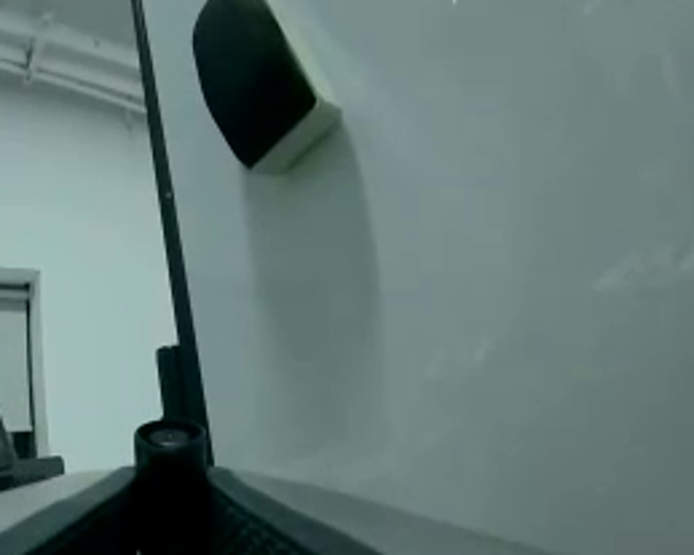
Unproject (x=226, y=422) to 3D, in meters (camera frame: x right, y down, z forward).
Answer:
(-0.068, 0.089, 0.231)

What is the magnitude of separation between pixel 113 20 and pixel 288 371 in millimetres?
2834

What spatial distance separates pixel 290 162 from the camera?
0.200m

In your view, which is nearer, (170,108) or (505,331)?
(505,331)

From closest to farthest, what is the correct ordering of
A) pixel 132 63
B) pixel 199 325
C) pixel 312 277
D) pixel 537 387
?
pixel 537 387, pixel 312 277, pixel 199 325, pixel 132 63

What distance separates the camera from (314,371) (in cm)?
19.2

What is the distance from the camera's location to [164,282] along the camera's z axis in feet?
6.270

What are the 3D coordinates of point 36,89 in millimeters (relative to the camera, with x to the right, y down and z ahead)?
(-1548, -1047, 1578)

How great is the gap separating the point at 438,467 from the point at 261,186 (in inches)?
6.27

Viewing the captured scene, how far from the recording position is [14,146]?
4.619 feet

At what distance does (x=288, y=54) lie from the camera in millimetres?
170

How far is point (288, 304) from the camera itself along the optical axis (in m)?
0.204

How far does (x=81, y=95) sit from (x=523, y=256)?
2469mm

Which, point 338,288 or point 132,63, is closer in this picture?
point 338,288

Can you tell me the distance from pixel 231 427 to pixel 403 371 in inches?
4.69

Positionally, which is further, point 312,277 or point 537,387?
point 312,277

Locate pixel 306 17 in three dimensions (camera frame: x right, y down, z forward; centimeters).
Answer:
(-1.2, -13.7, 19.9)

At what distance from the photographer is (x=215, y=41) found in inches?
7.50

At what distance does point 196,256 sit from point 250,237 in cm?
5.8

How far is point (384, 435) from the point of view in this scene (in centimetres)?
16.6

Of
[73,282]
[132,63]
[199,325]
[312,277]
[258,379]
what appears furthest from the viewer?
[132,63]

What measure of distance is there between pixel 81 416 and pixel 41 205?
100.7 centimetres

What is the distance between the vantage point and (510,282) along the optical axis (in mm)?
142
